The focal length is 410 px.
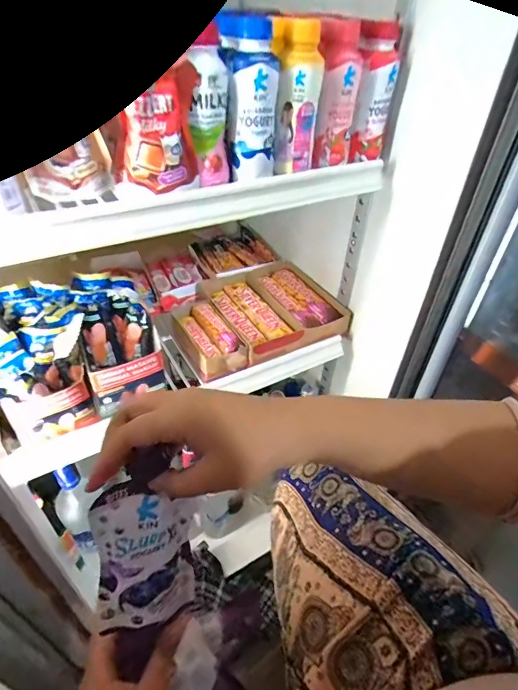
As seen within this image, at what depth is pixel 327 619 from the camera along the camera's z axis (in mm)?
416

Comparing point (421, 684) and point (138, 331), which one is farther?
point (138, 331)

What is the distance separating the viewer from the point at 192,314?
65.9 centimetres

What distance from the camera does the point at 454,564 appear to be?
0.438m

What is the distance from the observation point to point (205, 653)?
14.63 inches

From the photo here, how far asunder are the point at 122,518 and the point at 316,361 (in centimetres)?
42.2

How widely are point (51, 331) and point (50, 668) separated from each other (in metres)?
0.415

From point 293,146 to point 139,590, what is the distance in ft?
1.438

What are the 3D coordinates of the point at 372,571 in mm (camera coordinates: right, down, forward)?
(119, 236, 426)

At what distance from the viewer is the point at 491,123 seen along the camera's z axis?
1.226 feet

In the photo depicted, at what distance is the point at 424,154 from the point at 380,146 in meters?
0.056

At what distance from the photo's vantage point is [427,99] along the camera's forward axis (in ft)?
1.423

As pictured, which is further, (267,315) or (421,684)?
(267,315)

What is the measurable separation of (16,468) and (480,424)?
1.581 feet

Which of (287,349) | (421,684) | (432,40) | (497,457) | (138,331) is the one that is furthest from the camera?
(287,349)

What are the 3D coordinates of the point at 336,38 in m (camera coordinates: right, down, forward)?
(0.077, -0.306, 0.408)

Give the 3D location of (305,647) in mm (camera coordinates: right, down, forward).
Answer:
(48, 307, 414)

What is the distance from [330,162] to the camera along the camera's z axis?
1.532 feet

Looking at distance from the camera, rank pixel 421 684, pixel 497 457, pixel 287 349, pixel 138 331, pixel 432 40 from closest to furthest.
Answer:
pixel 497 457
pixel 421 684
pixel 432 40
pixel 138 331
pixel 287 349

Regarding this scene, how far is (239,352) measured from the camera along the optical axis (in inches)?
23.26

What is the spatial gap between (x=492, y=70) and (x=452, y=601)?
0.492 m

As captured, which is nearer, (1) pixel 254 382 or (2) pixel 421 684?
(2) pixel 421 684

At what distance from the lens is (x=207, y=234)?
0.876 m
